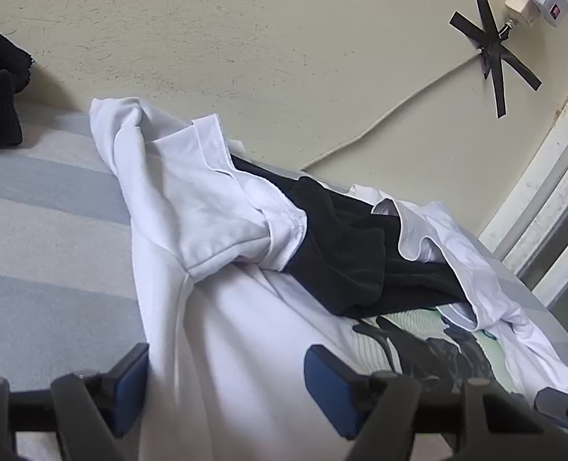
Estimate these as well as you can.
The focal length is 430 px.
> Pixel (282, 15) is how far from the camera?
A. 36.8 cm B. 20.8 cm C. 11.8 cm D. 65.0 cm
A. 36.8 cm
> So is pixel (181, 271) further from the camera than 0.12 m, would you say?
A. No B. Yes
B. Yes
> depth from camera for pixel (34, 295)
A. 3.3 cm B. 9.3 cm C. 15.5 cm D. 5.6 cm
C. 15.5 cm
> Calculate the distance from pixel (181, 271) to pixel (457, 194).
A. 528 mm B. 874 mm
A. 528 mm
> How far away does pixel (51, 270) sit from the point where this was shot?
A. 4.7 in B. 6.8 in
B. 6.8 in
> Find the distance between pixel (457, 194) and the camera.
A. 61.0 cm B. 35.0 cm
A. 61.0 cm
